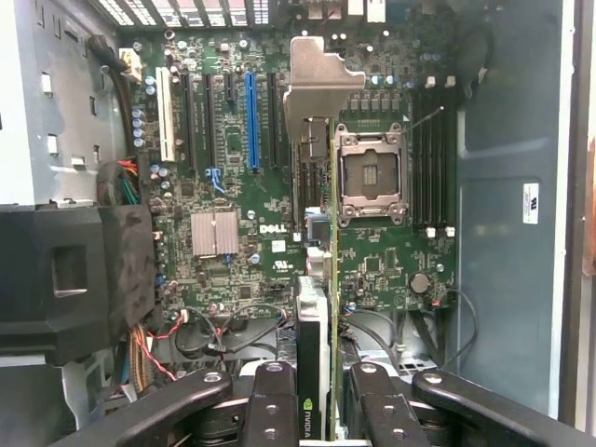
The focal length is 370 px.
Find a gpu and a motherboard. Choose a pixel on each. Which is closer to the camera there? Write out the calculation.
Gpu: pixel (315, 317), depth ~ 12.6 cm
Motherboard: pixel (223, 269), depth ~ 37.0 cm
Comparison: 12.6 < 37.0
Closer to the camera: gpu
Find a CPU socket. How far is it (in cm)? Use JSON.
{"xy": [372, 175], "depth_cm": 36.9}
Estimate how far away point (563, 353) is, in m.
0.24
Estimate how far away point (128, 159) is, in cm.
32.6
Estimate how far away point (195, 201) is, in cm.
36.1
